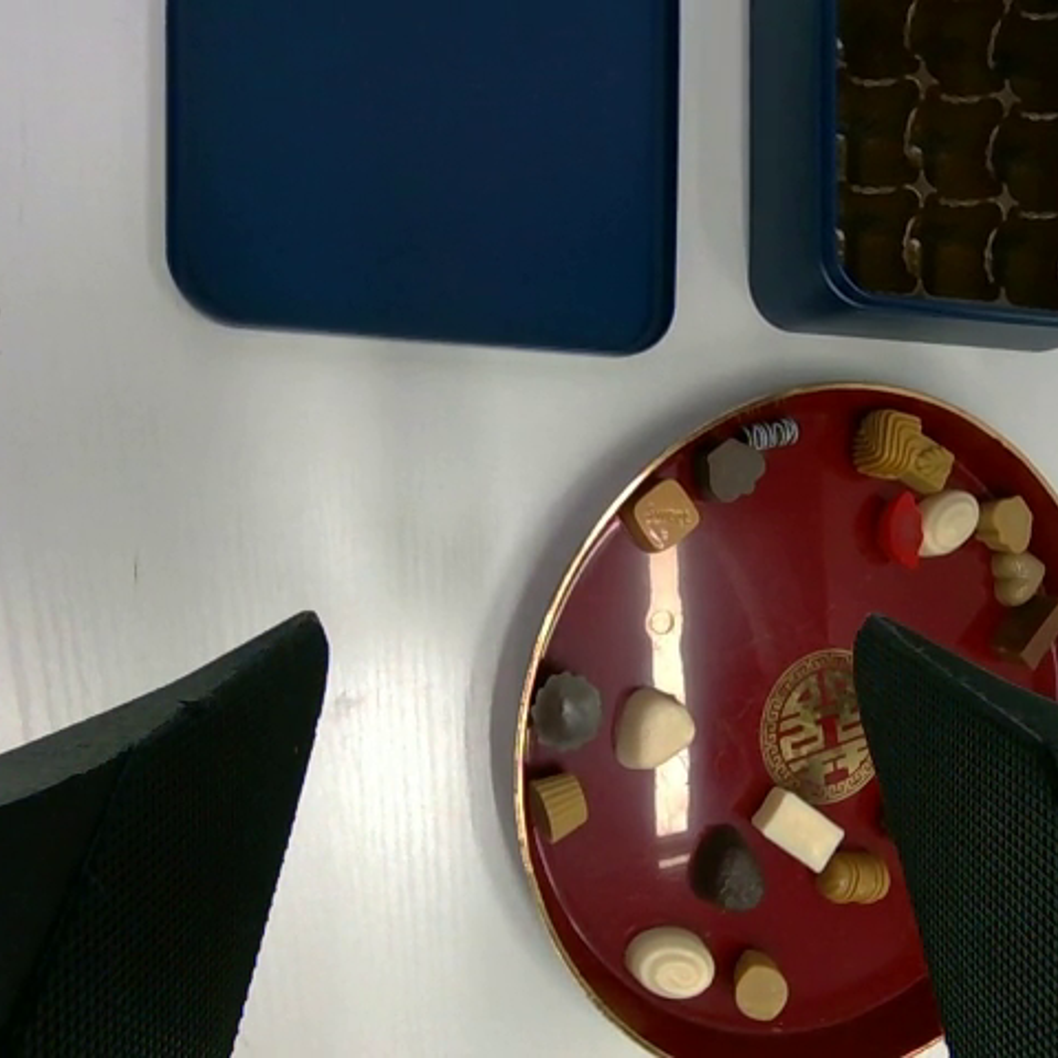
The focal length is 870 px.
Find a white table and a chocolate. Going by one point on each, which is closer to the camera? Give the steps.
White table: at (100, 486), depth ≈ 29.1 cm
Chocolate: at (655, 728), depth ≈ 34.4 cm
Comparison: 29.1 < 34.4
Closer: white table
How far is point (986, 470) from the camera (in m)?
0.401
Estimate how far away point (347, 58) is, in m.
0.315
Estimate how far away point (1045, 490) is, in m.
0.397
